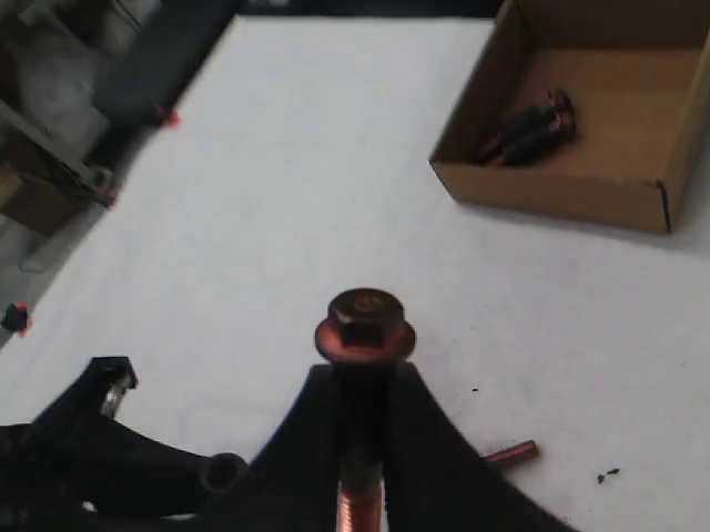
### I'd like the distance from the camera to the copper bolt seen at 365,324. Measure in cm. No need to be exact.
11 centimetres or so.

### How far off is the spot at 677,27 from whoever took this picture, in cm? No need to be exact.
It's 35 centimetres away.

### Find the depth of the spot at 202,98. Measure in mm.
Maybe 665 millimetres.

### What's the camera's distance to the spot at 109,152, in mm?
The spot at 109,152 sits about 2151 millimetres away.

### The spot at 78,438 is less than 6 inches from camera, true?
nope

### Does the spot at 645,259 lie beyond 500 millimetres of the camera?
nope

